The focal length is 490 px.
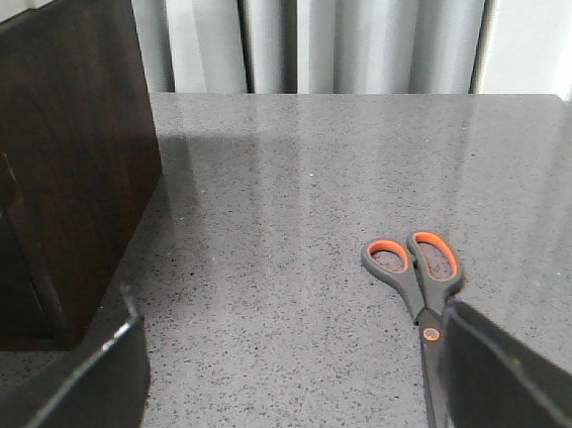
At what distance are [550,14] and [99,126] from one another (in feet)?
1.96

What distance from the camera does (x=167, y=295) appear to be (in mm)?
390

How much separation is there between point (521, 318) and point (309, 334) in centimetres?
15.5

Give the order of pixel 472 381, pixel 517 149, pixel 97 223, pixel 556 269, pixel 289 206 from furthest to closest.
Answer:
pixel 517 149 > pixel 289 206 > pixel 556 269 > pixel 97 223 > pixel 472 381

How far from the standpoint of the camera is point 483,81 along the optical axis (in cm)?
71.5

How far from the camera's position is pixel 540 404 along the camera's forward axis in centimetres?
7.2

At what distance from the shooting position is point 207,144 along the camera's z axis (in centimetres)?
60.8

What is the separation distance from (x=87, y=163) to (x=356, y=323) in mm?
225

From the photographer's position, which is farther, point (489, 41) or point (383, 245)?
point (489, 41)

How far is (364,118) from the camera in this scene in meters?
0.66

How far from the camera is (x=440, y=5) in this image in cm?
67.5

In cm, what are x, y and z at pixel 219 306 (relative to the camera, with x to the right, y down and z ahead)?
(-5.0, 7.0, 37.9)

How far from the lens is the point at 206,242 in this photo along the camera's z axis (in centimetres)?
44.4

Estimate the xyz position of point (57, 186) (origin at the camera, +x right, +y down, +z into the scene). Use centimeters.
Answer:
(-14.3, -1.7, 31.3)

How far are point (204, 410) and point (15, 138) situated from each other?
190 millimetres

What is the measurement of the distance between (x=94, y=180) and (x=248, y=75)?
1.426 feet

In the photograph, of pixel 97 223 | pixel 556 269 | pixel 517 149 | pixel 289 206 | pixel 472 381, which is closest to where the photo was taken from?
pixel 472 381

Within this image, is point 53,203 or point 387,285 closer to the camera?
point 53,203

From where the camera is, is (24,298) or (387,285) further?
(387,285)

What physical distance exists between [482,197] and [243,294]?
0.870 ft

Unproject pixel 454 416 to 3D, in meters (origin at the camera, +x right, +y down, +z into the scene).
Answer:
(0.036, 0.043, 0.107)

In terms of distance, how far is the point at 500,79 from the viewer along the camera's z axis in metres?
0.71

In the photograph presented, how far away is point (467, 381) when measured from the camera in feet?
0.32
